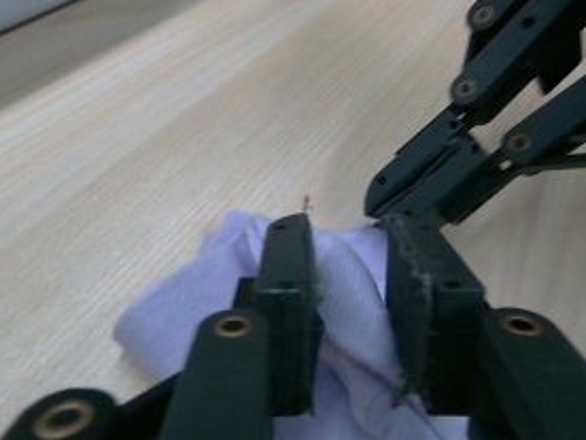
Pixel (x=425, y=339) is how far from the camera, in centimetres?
It's 7cm away.
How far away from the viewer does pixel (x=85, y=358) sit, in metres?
Depth: 0.13m.
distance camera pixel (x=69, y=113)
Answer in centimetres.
It's about 17cm away.
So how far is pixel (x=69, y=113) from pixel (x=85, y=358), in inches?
Just about 4in.
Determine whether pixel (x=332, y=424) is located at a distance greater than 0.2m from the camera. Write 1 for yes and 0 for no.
0
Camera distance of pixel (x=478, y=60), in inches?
5in, roughly.
